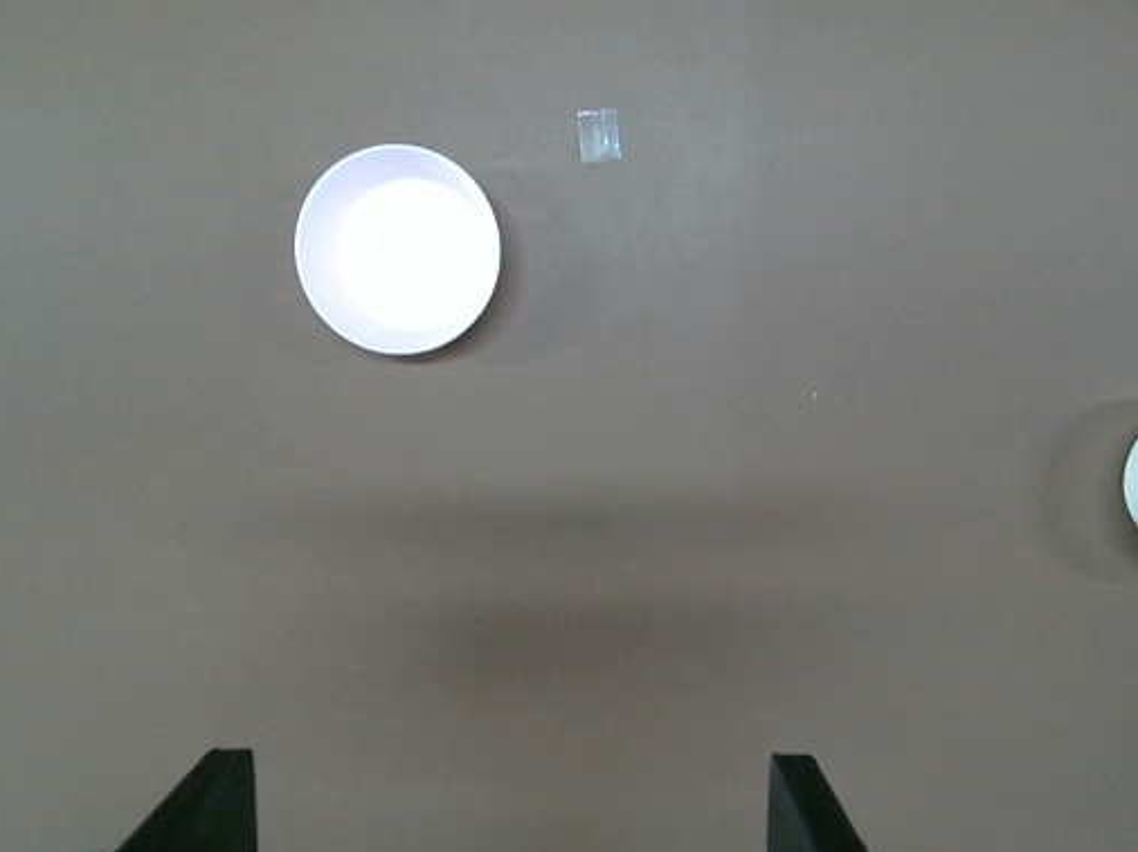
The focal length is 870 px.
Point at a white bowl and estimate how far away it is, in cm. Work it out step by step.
Pixel: (396, 234)
Edge pixels: (396, 144), (396, 354)
Apparent size = 354 - 144 = 210 px
Real size: about 12.4 cm
Depth = focal length * real size / apparent size = 870 * 12.4 / 210 = 51.4 cm
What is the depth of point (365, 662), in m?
0.580
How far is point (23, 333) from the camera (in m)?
0.554
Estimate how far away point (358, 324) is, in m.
0.536
